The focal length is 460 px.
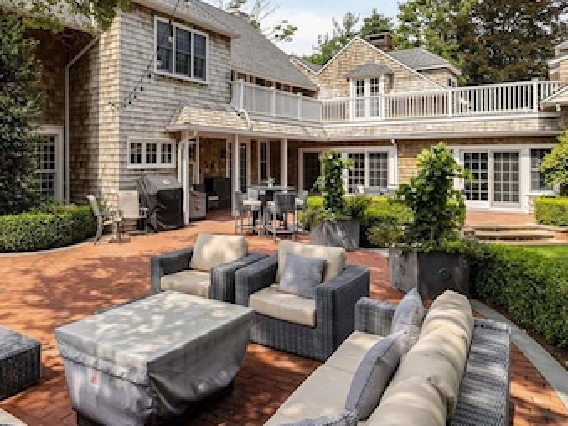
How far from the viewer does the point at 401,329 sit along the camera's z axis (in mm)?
3105

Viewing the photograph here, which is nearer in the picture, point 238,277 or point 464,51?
point 238,277

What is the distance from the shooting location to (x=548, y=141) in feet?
53.3

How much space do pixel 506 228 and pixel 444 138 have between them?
5943 mm

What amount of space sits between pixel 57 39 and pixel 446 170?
407 inches

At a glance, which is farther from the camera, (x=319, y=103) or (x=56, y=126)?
(x=319, y=103)

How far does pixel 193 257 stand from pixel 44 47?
8.96 meters

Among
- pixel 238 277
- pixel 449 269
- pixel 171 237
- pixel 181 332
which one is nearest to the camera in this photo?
pixel 181 332

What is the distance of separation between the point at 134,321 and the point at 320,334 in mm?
1795

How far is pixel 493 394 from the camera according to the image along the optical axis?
2628 mm

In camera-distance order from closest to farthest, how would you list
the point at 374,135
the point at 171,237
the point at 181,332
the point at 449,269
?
1. the point at 181,332
2. the point at 449,269
3. the point at 171,237
4. the point at 374,135

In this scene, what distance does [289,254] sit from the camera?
5.30 m

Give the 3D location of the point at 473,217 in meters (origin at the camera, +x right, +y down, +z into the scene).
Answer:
(5.59, 0.03, 15.46)

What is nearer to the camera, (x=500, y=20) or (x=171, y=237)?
(x=171, y=237)

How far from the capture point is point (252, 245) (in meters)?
10.3

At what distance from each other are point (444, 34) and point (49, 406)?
34.5 m

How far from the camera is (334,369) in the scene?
3.40m

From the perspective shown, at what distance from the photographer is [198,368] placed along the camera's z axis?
337 cm

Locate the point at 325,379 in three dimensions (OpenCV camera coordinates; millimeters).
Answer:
(235, 1076, 3246)

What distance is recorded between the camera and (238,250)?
5.50 metres

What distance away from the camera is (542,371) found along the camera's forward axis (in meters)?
4.79

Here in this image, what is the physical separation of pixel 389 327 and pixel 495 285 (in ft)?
10.1

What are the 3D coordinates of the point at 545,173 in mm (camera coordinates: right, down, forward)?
(7158, -1216, 14471)
